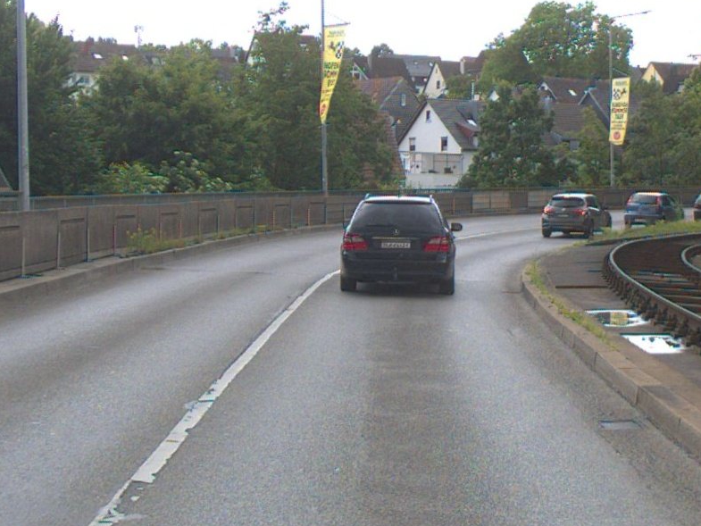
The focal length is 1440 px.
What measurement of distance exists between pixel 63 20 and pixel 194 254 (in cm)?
2089

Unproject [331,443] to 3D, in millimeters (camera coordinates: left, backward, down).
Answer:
(116, -9095, 1076)

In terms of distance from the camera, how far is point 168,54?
5766 centimetres

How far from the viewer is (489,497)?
7.46 metres

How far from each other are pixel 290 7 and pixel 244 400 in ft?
181

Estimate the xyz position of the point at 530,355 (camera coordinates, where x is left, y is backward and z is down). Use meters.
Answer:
(-1.79, -14.27, 0.88)

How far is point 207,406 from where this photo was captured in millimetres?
10460

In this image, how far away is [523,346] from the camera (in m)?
15.1

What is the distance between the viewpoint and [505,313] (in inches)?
759

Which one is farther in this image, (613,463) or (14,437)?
(14,437)

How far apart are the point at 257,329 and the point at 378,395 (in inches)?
215

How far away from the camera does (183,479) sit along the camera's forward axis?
7.87 meters

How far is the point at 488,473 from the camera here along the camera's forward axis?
26.5ft

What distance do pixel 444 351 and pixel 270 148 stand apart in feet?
155

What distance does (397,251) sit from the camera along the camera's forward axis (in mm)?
21217

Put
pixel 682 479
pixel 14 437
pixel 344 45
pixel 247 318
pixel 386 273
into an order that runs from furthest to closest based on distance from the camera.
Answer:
pixel 344 45 → pixel 386 273 → pixel 247 318 → pixel 14 437 → pixel 682 479

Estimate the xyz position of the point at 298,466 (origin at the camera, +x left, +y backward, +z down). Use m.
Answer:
(0.29, -8.25, 1.10)

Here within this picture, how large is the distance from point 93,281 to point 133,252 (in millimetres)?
4211

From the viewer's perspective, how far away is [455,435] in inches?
370

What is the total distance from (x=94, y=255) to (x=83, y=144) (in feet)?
83.3

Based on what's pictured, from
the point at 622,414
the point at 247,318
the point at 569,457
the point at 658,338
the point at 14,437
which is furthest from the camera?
the point at 247,318

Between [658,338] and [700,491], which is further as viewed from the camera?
[658,338]

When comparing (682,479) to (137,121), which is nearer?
(682,479)
